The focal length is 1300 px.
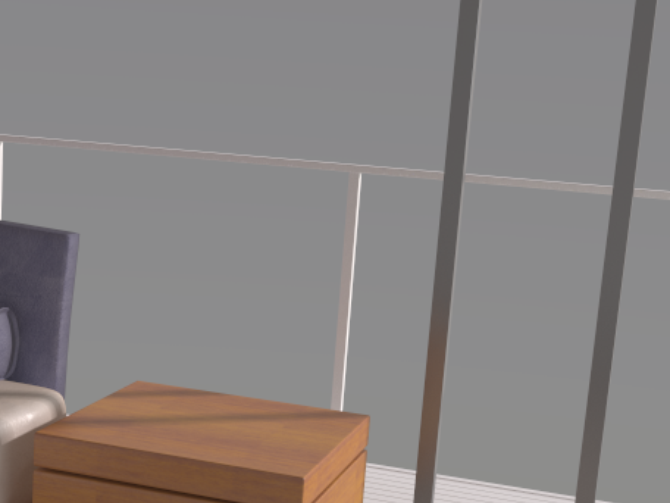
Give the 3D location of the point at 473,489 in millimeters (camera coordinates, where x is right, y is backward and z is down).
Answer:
(452, -4266, 776)

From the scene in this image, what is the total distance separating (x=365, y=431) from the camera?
316cm

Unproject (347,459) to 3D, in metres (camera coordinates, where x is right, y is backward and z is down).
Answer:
(0.03, -3.02, 0.48)

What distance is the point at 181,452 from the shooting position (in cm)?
277

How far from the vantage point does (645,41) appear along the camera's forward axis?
10.9 ft

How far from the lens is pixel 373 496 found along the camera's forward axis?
411 centimetres

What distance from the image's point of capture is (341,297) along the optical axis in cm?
437

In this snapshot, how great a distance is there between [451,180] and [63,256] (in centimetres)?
102

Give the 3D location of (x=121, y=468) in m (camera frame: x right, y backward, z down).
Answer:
(-0.46, -2.77, 0.47)

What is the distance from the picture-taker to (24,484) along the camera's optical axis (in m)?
2.99

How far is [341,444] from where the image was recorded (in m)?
2.94

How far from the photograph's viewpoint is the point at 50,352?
3.30 metres

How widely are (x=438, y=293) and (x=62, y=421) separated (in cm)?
109

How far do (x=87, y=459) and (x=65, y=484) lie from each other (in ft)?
0.27

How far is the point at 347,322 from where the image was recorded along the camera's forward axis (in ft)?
14.3
